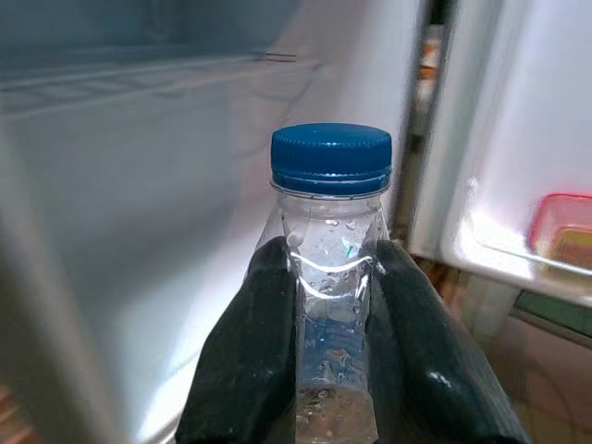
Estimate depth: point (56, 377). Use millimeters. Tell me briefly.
179 mm from the camera.
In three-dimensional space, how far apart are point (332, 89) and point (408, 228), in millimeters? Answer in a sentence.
It comes to 185 mm.
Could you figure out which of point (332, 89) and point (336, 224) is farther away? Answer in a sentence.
The more distant is point (332, 89).
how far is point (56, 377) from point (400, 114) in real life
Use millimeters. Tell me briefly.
Straight line: 376 mm.
